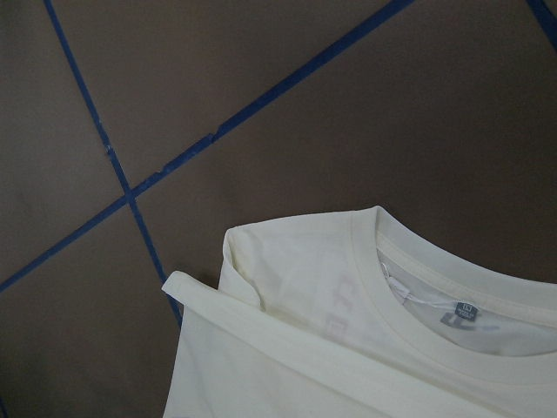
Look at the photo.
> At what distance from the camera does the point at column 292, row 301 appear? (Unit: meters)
roughly 0.358 meters
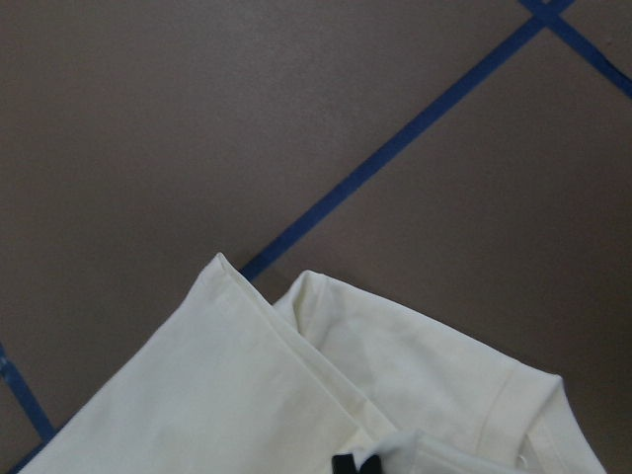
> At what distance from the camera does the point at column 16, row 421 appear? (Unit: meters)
roughly 0.274 meters
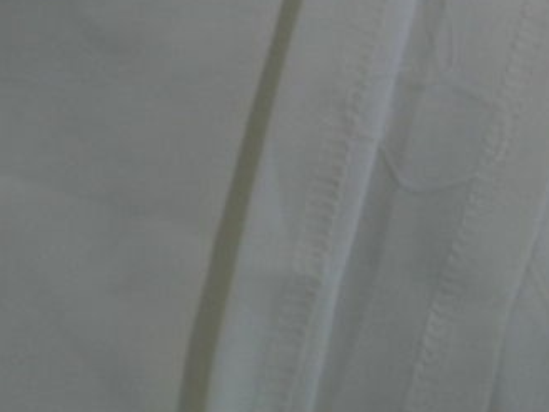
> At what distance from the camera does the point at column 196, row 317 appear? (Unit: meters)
roughly 0.174 meters
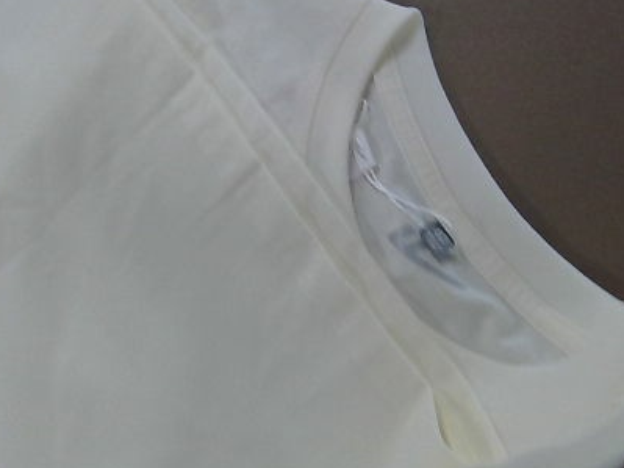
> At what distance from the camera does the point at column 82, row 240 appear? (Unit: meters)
roughly 0.347 meters
